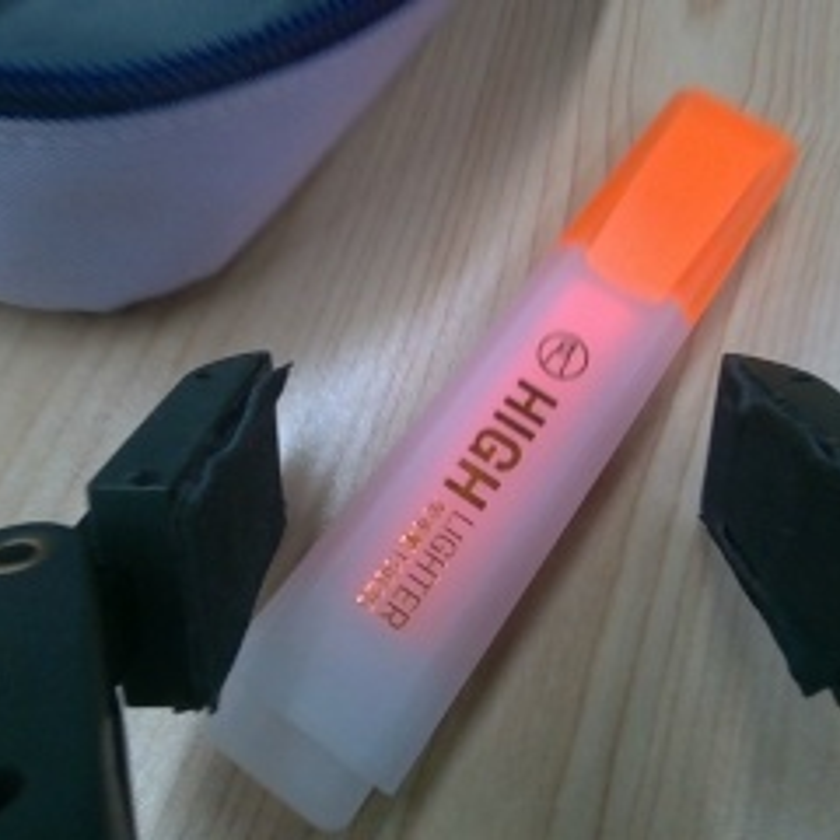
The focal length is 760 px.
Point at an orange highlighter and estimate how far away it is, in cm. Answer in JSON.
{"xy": [495, 474], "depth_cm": 9.8}
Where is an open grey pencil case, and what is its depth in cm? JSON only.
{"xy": [61, 194], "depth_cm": 9.4}
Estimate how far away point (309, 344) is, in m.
0.12
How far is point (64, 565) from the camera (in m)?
0.07
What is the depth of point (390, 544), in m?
0.09
